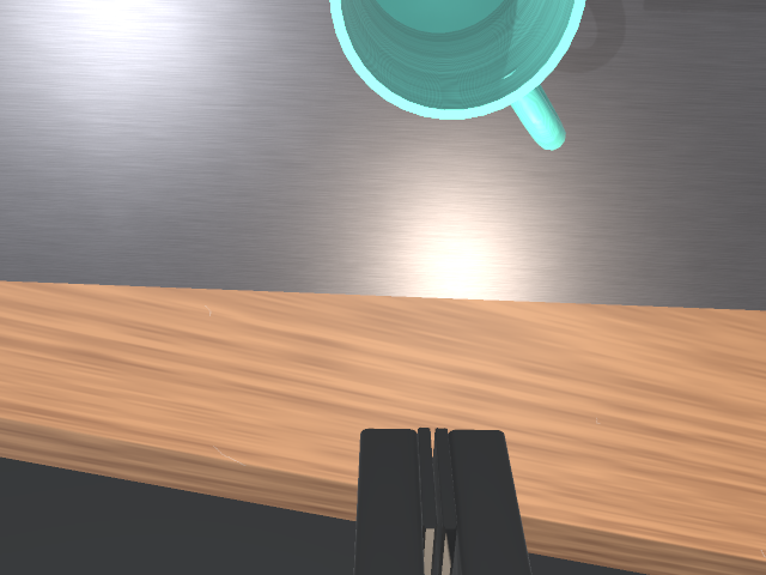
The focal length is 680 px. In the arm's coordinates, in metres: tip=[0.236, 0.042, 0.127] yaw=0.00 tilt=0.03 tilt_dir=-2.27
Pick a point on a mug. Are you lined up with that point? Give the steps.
Mug: pixel (461, 55)
Spot straight below the gripper: (415, 97)
Offset right in the image ~ 0.016 m
Offset up in the image ~ 0.029 m
Image right, in the arm's axes = (cos(yaw), sin(yaw)) = (cos(0.00), sin(0.00)) = (1.000, 0.000)
Image up, in the arm's axes = (-sin(yaw), cos(yaw)) = (0.000, 1.000)
Move = offset right * image right + offset up * image up = 0.016 * (1.000, 0.000) + 0.029 * (0.000, 1.000) = (0.016, 0.029) m
Goal = tip + move = (0.236, 0.042) + (0.016, 0.029) = (0.252, 0.071) m
Length of the move = sqrt(0.016**2 + 0.029**2) = 0.033 m
Lined up (within 0.02 m)? 0.033 >= 0.02, so no
